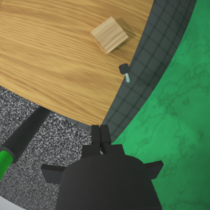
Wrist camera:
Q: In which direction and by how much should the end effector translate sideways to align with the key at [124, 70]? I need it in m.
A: right: 0.071 m
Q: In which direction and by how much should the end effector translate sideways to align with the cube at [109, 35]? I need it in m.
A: right: 0.025 m
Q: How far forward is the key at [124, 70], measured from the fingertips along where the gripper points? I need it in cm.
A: 16.3 cm
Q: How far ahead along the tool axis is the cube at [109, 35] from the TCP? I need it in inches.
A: 4.5 in
